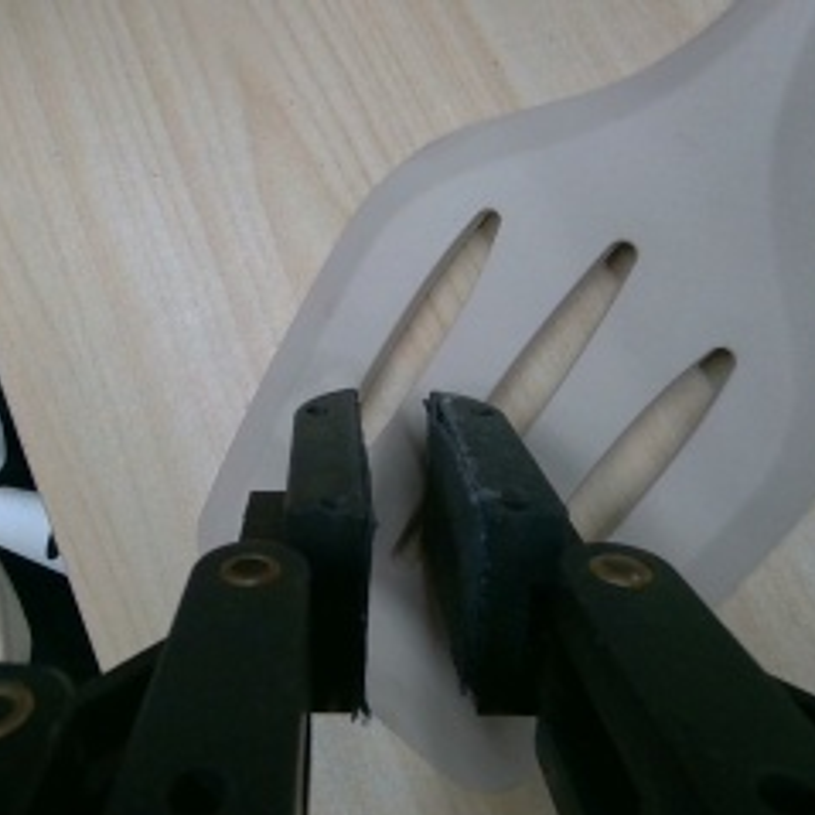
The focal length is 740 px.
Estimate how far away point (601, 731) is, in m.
0.061
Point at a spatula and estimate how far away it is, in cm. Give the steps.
Location: (646, 185)
Endpoints: (418, 156), (793, 524)
Apparent size = sqrt((793 - 418)^2 + (524 - 156)^2) = 525 px
Real size: about 7.8 cm
Distance = focal length * real size / apparent size = 740 * 7.8 / 525 = 11.0 cm
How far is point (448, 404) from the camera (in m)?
0.095
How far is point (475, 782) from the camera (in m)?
0.108
